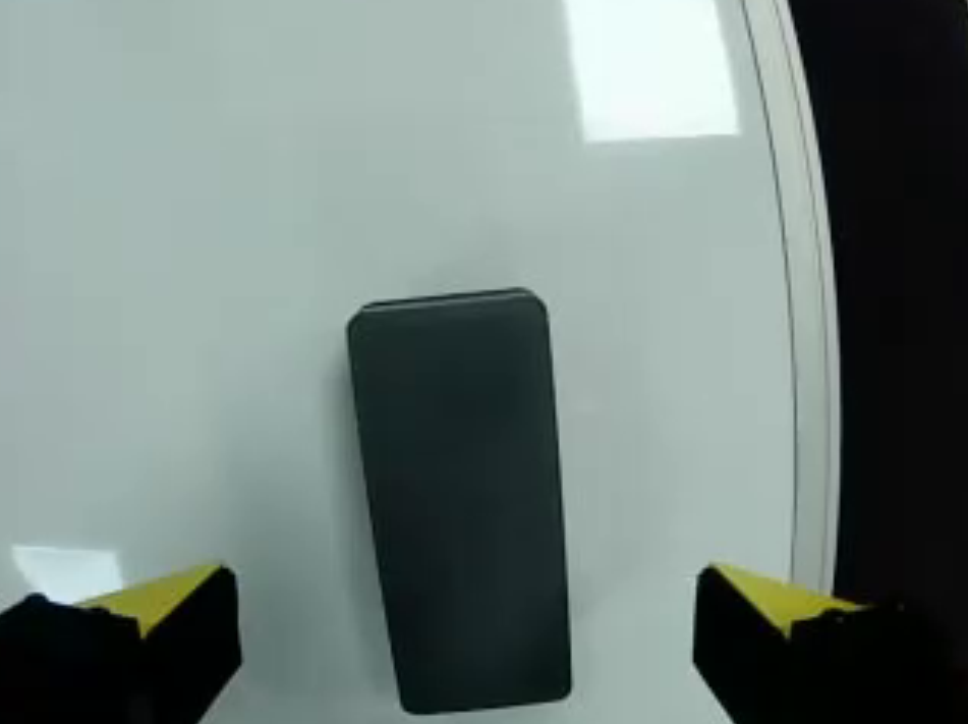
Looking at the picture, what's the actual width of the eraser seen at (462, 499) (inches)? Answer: 1.8
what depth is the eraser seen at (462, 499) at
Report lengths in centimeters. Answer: 14.9
